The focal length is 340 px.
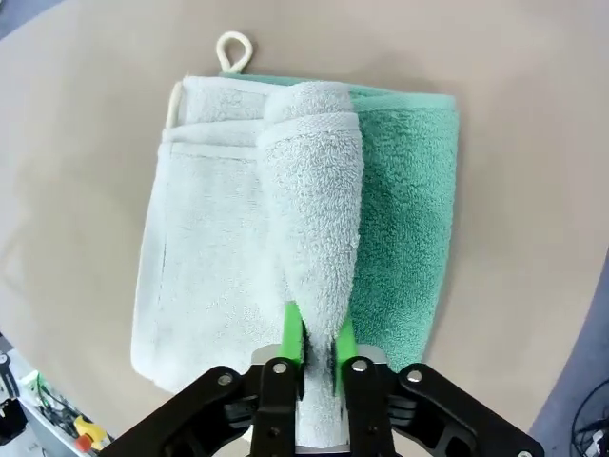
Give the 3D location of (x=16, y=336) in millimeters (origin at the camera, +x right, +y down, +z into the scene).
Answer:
(-563, 197, 478)

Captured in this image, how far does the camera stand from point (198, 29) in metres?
0.23

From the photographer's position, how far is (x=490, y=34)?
0.541ft

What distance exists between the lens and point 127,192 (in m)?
0.28

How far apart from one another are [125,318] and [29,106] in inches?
12.57

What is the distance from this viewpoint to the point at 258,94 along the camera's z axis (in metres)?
0.19

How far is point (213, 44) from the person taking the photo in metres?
0.23

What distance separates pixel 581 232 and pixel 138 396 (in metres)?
0.45

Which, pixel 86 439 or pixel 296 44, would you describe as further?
pixel 86 439

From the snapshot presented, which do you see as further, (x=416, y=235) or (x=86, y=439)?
(x=86, y=439)

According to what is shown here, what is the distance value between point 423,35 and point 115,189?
0.930 feet

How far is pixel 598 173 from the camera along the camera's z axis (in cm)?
15.7

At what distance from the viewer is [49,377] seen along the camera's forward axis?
1.465 ft

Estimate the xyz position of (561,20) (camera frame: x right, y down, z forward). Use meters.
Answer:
(0.163, -0.137, 0.144)

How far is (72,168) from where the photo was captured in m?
0.31

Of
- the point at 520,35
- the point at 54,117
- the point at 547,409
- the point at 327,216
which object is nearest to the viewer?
the point at 327,216

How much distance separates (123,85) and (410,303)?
0.970 ft

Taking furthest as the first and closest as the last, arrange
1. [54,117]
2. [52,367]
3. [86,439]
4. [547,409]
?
[86,439] > [52,367] > [54,117] > [547,409]

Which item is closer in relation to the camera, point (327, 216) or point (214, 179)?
point (327, 216)

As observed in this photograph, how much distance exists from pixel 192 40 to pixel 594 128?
293 mm

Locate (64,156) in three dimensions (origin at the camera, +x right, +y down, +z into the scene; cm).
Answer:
(-27.0, -8.7, 31.1)

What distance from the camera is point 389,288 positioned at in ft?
0.61

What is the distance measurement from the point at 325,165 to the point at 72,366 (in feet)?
1.59
